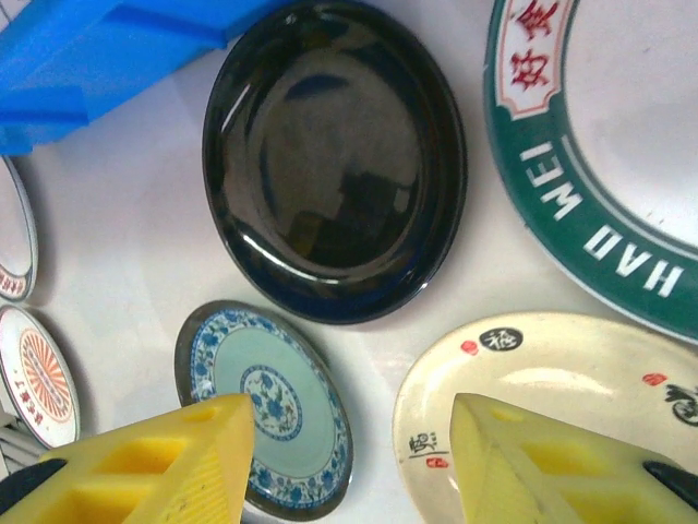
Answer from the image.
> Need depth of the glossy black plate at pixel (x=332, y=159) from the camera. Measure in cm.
about 20.9cm
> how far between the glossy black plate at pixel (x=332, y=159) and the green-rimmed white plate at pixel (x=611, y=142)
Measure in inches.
about 4.6in
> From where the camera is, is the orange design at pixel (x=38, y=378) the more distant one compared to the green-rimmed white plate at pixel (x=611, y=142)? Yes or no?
yes
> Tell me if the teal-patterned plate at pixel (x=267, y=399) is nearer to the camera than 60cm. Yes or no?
yes
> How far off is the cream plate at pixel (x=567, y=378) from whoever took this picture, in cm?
about 17.5cm
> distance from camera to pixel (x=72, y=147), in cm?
about 34.5cm
